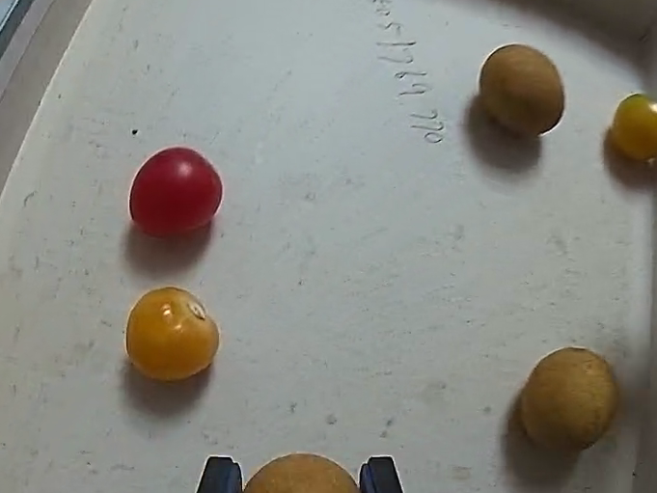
The vertical direction in the picture that takes the yellow cherry tomato near column 169, row 336 to the red tomato near column 175, row 196 is up.
For it to be horizontally centred in the picture, the yellow cherry tomato near column 169, row 336 would have to travel to the right.
Horizontal centring requires the red tomato near column 175, row 196 to move toward the right.
